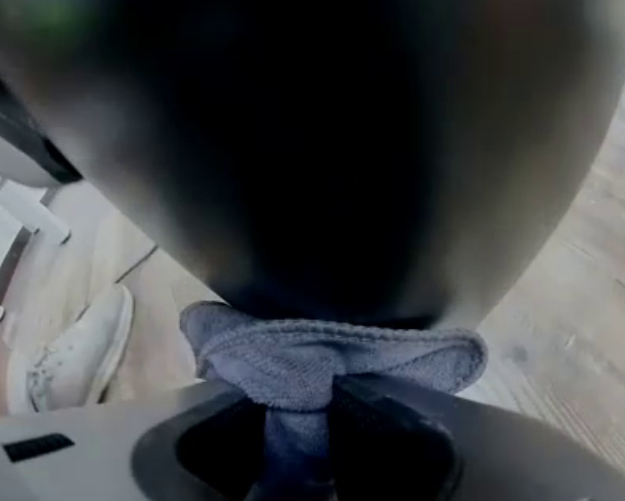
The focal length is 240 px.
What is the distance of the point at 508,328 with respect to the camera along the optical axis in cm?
17.4

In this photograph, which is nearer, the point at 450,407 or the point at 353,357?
the point at 450,407

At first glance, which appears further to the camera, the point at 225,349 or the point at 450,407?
the point at 225,349

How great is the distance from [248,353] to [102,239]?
0.663m

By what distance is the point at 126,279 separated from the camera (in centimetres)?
36.5

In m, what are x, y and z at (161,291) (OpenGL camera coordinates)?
(-0.225, -0.062, -0.319)

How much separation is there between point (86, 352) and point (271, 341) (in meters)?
0.319

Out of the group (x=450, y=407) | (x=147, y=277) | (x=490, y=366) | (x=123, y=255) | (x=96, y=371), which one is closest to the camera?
(x=450, y=407)

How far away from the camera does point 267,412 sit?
3.21 inches

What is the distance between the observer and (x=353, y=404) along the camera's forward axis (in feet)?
0.243

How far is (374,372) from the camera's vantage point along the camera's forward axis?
9.1cm

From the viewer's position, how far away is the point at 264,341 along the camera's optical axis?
3.23 inches

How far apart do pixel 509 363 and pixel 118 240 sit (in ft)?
2.250

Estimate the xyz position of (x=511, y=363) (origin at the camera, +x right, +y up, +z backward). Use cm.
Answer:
(16.5, -9.3, -15.7)

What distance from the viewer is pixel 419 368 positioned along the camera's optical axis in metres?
0.097

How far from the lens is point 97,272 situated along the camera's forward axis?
1.353ft

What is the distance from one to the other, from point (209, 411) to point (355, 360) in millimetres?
56

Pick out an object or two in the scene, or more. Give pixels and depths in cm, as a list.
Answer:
- bunched blue-grey cloth [329,357]: 8.7 cm
